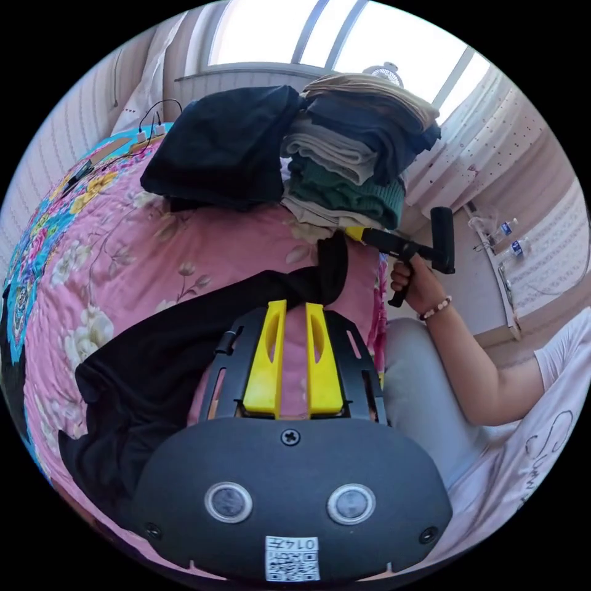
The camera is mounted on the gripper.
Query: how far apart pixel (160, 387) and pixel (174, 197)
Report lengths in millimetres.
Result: 411 millimetres
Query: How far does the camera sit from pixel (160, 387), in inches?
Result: 7.4 inches
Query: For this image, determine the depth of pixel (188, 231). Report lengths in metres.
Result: 0.309 metres
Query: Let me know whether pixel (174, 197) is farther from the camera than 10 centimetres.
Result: yes
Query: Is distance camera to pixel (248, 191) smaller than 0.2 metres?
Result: no
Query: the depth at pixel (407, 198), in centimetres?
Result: 117.8 centimetres
